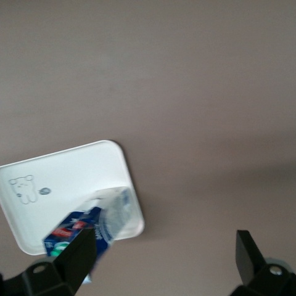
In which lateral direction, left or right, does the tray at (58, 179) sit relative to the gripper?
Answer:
left
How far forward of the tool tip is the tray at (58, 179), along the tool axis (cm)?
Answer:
35.6
